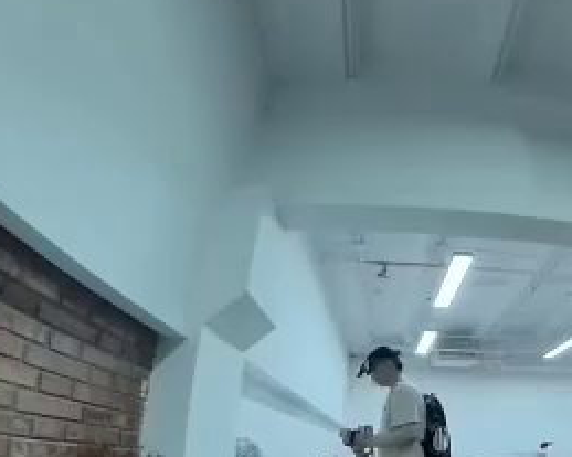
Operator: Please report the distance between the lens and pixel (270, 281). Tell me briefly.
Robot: Depth: 1.59 m.
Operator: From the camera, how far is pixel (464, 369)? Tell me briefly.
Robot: 3.87 m, roughly.
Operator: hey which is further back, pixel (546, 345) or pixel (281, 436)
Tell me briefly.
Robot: Pixel (546, 345).
